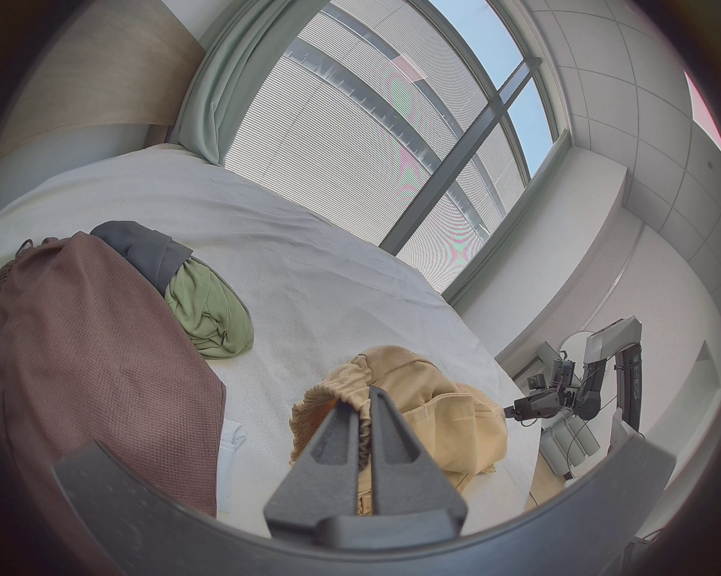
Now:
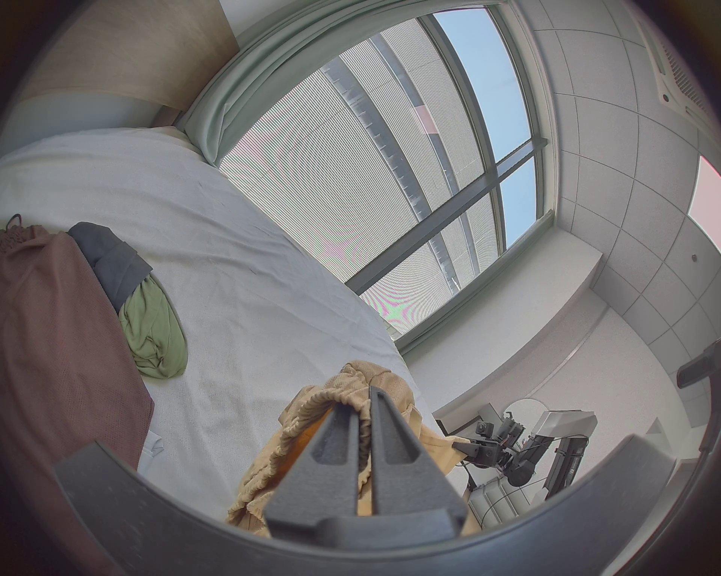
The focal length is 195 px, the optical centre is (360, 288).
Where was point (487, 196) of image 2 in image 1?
[497, 127]
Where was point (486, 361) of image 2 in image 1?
[536, 298]
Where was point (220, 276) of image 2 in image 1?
[263, 251]
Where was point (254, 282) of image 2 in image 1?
[296, 253]
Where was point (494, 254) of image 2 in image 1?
[519, 187]
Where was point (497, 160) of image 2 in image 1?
[497, 87]
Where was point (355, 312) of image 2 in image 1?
[397, 270]
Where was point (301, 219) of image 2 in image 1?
[319, 193]
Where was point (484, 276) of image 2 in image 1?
[515, 212]
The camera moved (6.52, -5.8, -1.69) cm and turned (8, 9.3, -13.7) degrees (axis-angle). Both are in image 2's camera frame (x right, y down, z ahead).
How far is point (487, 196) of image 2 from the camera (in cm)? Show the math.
Match in image 1: (497, 127)
Lens distortion: too large to triangulate
Depth by eye ≈ 154.8 cm
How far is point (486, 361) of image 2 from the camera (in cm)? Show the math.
Match in image 1: (536, 298)
Lens distortion: too large to triangulate
Depth by eye ≈ 172.9 cm
